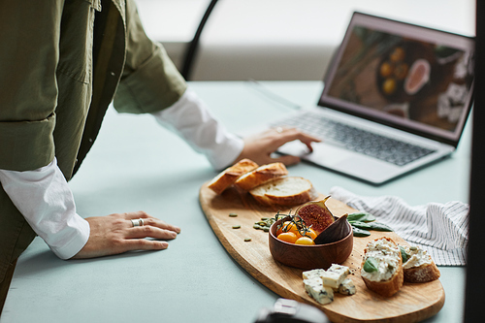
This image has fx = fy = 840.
Operator: Guess the length of the laptop keyboard at [356, 140].
Robot: about 1 ft
Operator: Judging by the image, how wide do you think the laptop at [389, 100] is?
Robot: about 1 ft
Operator: What's the spatial distance between the laptop keyboard at [356, 140] and the striped kitchen towel at [419, 223]?
Robot: about 1 ft
Operator: Determine the distance from the laptop at [389, 100] to the wooden bowl at [309, 251].
Robot: about 2 ft
Operator: The laptop keyboard at [356, 140] and the striped kitchen towel at [419, 223]: which one is nearer to the camera?
Robot: the striped kitchen towel
